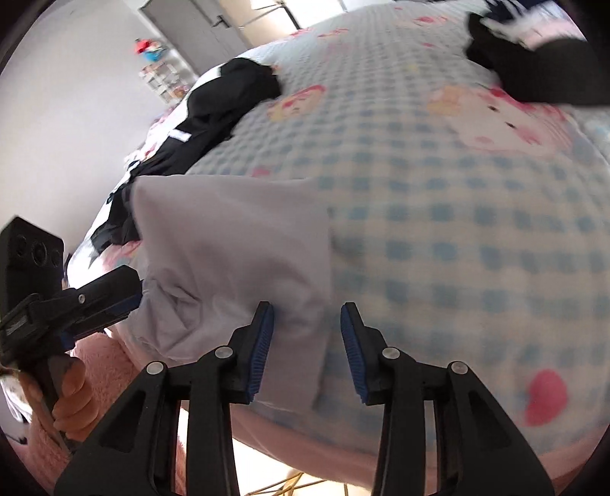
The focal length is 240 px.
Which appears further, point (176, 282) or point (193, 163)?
point (193, 163)

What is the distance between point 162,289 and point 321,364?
0.410 feet

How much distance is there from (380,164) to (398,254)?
0.084m

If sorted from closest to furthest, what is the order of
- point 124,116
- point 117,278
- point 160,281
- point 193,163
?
point 117,278 < point 160,281 < point 193,163 < point 124,116

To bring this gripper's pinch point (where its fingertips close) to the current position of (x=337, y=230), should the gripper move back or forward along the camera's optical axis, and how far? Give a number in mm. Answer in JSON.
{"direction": "forward", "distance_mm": 39}

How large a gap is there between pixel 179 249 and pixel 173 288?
3.2 centimetres

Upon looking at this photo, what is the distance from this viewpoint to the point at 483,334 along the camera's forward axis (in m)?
0.090

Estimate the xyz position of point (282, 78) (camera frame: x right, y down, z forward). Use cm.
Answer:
(-5.0, -41.0, 45.6)

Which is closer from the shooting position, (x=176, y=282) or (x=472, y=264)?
(x=472, y=264)

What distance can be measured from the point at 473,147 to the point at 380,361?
0.614 feet

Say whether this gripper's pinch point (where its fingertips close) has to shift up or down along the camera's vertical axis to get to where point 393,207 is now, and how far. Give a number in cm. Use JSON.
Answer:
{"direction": "up", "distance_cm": 6.5}

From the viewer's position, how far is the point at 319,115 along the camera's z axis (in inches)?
10.53

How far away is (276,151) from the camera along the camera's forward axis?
0.260 meters

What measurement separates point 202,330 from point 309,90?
0.390 meters

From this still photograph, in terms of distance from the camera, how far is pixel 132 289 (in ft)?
0.330

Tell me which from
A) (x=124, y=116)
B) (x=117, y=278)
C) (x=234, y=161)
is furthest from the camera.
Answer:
(x=124, y=116)

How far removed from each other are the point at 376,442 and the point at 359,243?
0.128m

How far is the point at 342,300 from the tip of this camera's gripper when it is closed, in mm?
27

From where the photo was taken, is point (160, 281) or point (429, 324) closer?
point (429, 324)

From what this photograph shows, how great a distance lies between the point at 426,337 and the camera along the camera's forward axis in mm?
107

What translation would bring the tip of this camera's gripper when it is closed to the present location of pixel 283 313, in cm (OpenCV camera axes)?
(-1.2, 0.0, 0.1)

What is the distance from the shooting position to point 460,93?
0.184 meters

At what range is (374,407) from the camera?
103mm

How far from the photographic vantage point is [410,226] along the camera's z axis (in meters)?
0.142

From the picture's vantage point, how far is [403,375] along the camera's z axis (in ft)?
0.206

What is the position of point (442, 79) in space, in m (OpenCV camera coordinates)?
(0.186, -0.225, 0.209)

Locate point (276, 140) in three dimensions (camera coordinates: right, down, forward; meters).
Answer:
(-0.034, -0.137, 0.275)
